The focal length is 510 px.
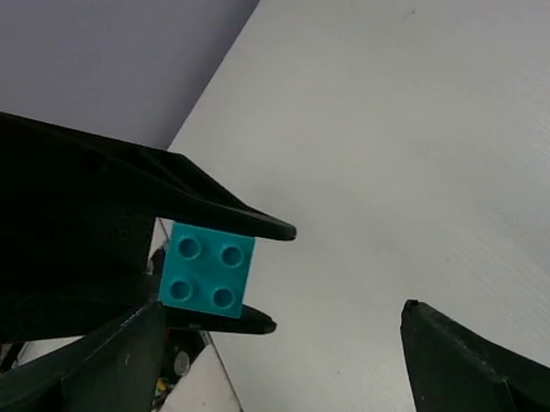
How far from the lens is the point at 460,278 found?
0.384 meters

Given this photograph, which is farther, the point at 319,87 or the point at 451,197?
the point at 319,87

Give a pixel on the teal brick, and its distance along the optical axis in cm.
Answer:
(208, 273), 18.9 cm

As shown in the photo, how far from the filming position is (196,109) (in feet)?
2.581

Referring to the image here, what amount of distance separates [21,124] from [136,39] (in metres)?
0.623

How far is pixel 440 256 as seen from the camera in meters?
0.403

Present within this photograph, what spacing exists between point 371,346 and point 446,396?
33.4 cm

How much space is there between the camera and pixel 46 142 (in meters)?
0.175

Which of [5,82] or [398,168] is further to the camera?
[5,82]

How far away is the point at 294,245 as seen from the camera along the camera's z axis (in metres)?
0.533

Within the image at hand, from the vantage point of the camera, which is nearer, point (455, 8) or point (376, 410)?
point (376, 410)

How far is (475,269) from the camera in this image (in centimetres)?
37.9

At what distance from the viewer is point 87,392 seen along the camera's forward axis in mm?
92

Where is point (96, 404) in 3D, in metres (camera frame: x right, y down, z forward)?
(-0.035, 0.039, 0.096)

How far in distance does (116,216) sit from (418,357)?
0.487ft

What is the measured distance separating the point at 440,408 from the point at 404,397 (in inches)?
12.01

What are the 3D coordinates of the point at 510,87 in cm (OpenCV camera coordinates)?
(18.9, -9.5, 40.6)

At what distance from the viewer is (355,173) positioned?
50.1 centimetres
